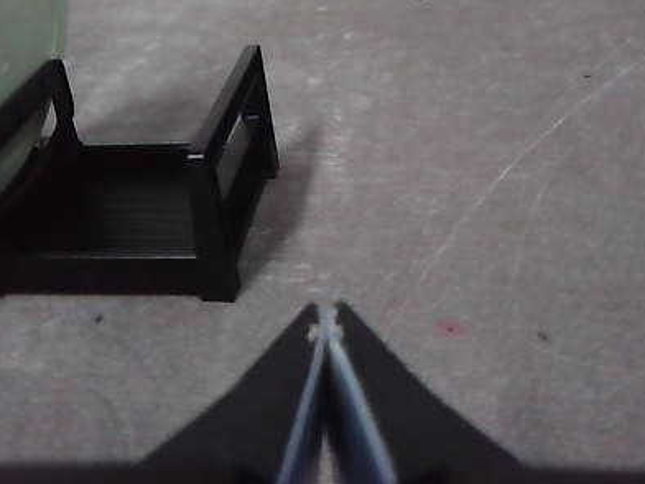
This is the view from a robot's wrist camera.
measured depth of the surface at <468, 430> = 9.0 centimeters
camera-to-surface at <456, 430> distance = 8.9 centimeters
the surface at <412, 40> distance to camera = 57.4 centimeters
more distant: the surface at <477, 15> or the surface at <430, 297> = the surface at <477, 15>
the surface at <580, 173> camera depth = 40.2 centimeters
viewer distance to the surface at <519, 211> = 38.1 centimeters
